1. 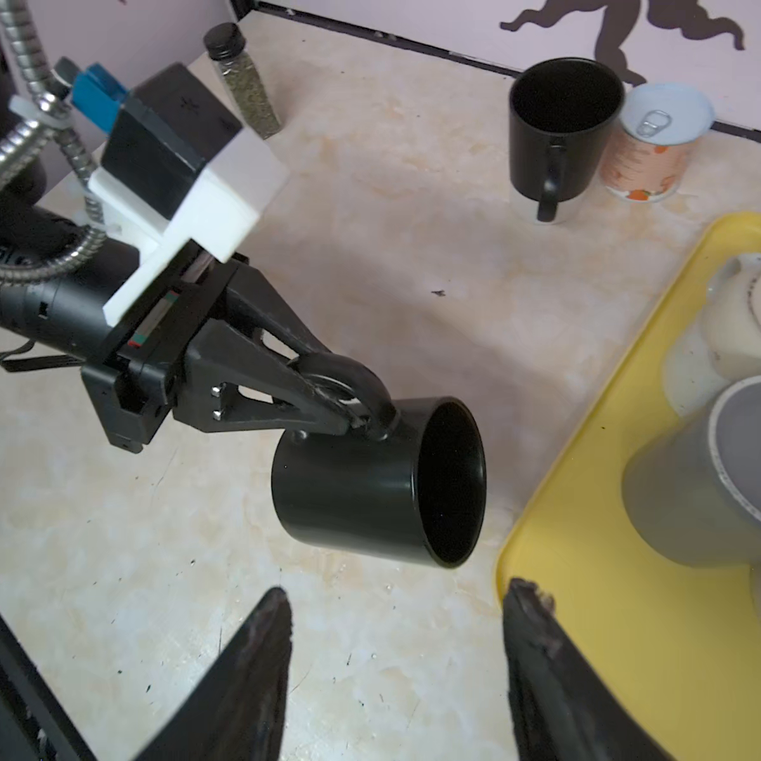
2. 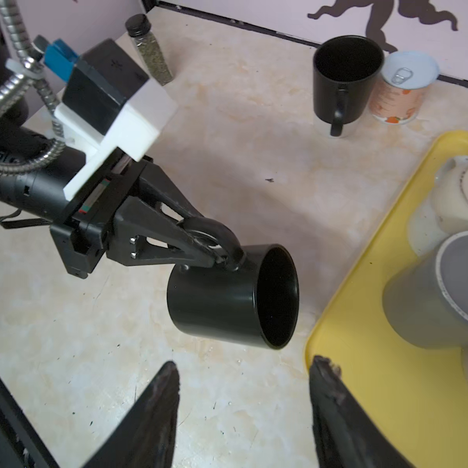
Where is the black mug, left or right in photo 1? right
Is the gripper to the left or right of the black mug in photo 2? left
